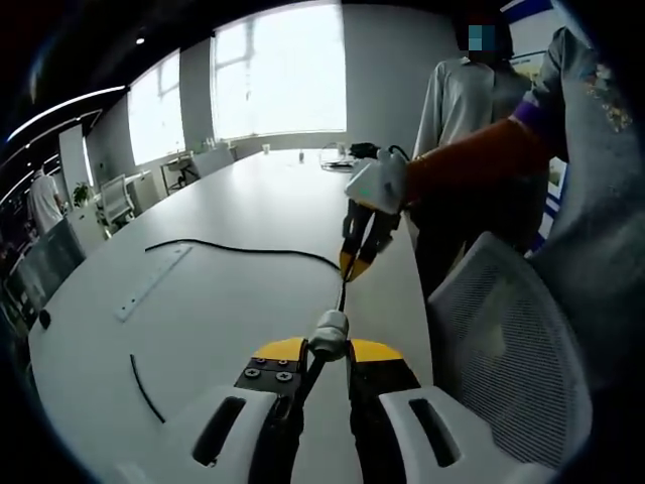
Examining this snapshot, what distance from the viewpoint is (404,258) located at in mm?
453

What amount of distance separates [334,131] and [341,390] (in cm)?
241.9

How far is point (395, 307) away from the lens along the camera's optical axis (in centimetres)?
34.0

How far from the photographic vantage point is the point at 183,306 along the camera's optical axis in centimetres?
33.7

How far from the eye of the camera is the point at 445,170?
0.26 m

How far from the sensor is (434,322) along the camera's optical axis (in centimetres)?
30.7

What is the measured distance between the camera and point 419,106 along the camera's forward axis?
1749mm

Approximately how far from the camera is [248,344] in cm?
28.3

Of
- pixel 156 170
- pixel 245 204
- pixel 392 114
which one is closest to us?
pixel 245 204

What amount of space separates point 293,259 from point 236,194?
0.57m

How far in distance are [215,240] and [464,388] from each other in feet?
2.08

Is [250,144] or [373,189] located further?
[250,144]

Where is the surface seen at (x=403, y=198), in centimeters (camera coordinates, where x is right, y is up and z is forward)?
(10.7, 6.3, 27.6)

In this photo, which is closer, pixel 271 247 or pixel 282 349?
pixel 282 349

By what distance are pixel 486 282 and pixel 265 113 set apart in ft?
9.15

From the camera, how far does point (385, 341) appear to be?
28.6 cm

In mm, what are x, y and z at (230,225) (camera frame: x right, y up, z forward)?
(-295, 58, 611)

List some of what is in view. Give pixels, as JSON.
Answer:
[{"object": "mesh chair", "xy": [504, 334]}, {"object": "cable gland", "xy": [328, 334]}, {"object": "person", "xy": [474, 112]}]
